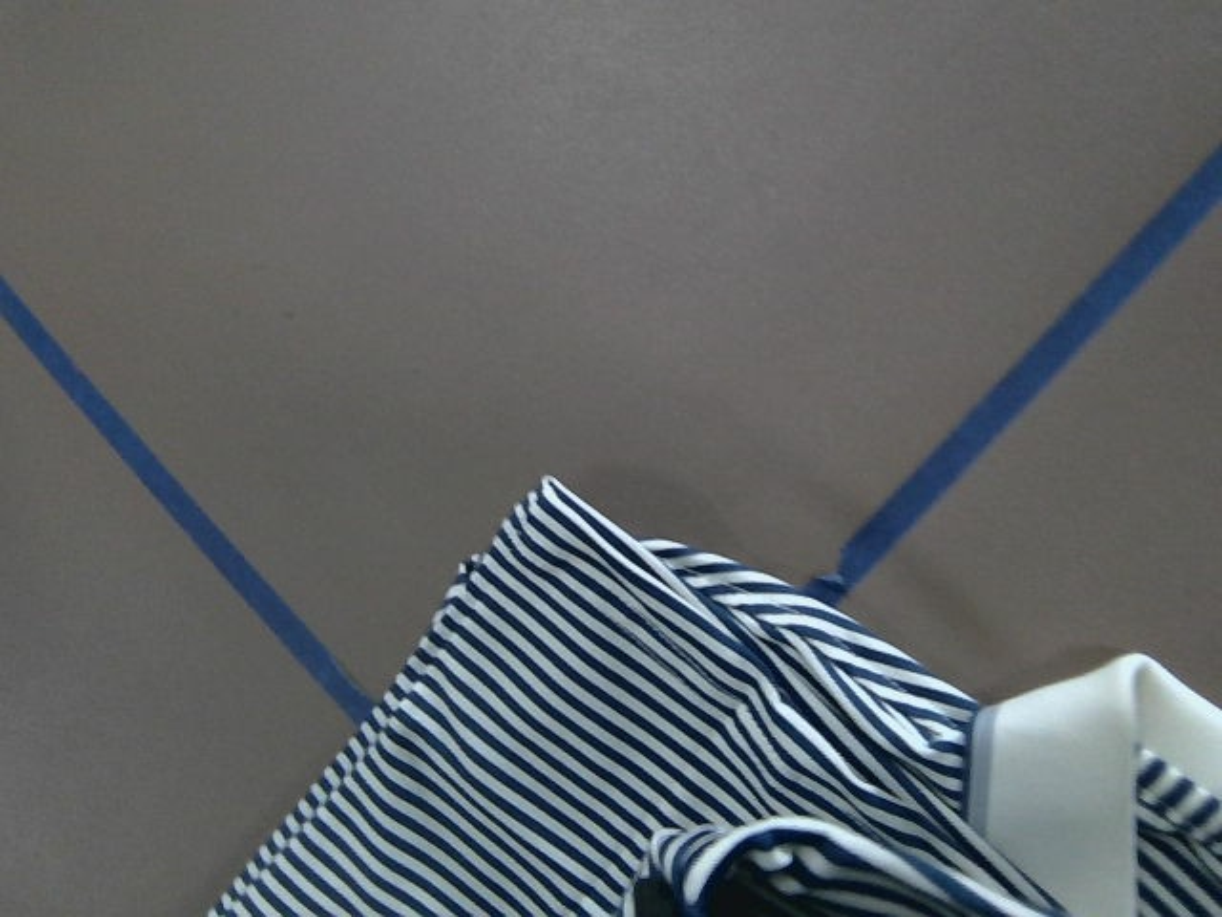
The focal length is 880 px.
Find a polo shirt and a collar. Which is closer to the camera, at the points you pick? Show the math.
Polo shirt: at (625, 725), depth ≈ 25.0 cm
Collar: at (1054, 749), depth ≈ 22.2 cm
Compare the depths: 22.2 < 25.0
Answer: collar
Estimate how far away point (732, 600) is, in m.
0.246
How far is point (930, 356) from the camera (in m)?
0.245
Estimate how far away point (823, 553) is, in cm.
24.7
